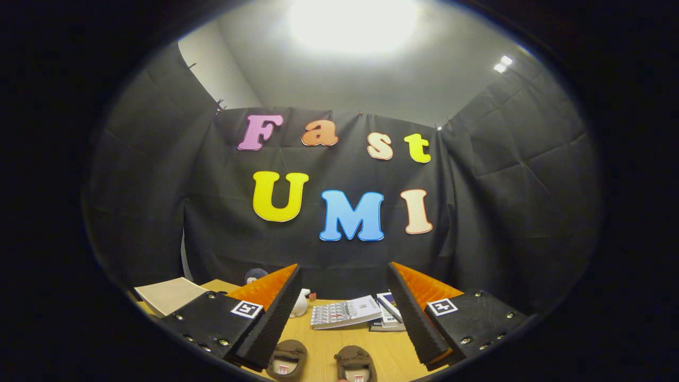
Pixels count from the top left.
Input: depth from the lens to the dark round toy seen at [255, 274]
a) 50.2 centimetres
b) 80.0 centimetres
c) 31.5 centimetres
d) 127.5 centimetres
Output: a
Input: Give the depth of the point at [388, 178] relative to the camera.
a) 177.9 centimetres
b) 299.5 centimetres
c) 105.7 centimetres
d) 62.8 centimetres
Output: c
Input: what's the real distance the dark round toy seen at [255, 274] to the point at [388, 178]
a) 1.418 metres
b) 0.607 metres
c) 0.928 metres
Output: c
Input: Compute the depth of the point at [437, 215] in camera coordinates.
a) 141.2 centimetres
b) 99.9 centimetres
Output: b
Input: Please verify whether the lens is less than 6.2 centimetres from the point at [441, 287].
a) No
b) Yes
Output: a
